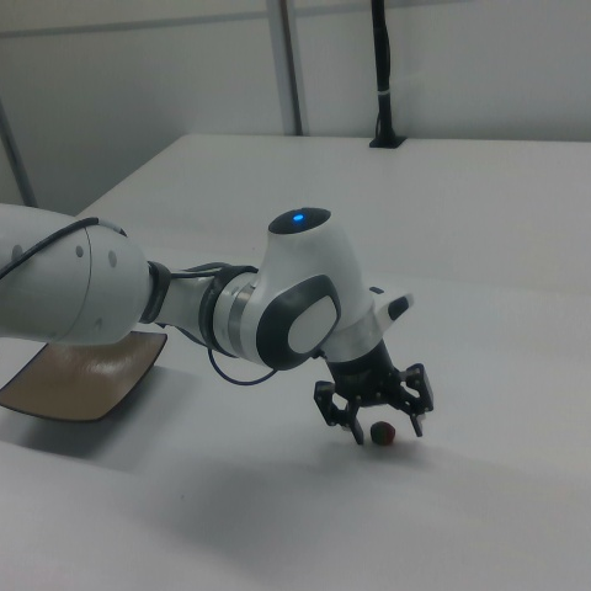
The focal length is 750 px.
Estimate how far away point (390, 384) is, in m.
0.92
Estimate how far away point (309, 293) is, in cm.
76.9
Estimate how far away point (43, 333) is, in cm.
60.6
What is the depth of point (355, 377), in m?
0.88
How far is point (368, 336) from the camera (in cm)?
85.1
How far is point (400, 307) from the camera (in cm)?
88.1
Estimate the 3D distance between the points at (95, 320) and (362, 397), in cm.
43.2
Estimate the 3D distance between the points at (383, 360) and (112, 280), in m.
0.40
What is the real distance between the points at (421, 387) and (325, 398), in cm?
12.1
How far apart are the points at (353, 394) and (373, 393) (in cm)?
2.4
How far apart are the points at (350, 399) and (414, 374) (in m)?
0.09
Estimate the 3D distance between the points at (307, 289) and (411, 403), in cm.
27.1
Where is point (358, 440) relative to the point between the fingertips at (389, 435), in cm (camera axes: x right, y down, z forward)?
-4.0, 0.7, 0.1
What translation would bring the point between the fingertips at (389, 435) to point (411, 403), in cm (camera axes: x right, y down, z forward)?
2.0, -4.8, -3.9
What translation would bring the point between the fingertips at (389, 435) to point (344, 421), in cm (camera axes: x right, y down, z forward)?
-6.3, -2.1, -1.7
